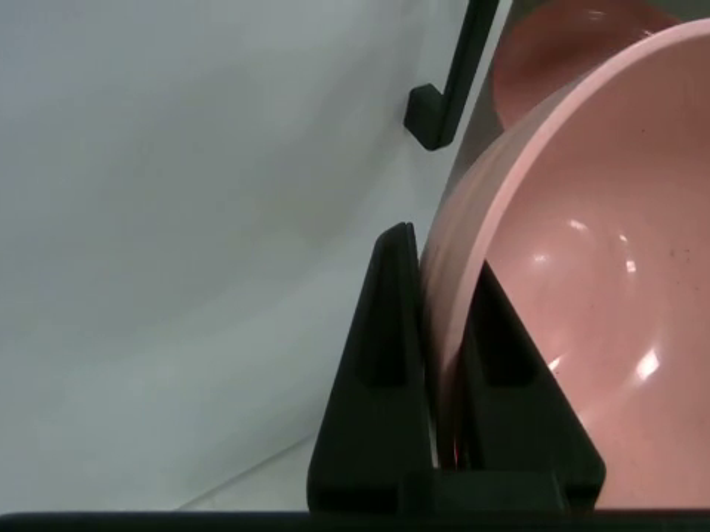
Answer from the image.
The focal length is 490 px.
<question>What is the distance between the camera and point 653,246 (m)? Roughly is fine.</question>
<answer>0.15 m</answer>
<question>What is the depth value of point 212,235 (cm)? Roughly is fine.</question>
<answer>20 cm</answer>
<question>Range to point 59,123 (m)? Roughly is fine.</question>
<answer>0.14 m</answer>
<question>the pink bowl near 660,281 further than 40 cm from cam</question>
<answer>No</answer>
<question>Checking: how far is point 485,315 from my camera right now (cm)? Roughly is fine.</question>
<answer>9 cm</answer>
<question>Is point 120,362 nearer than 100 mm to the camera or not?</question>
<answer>No</answer>
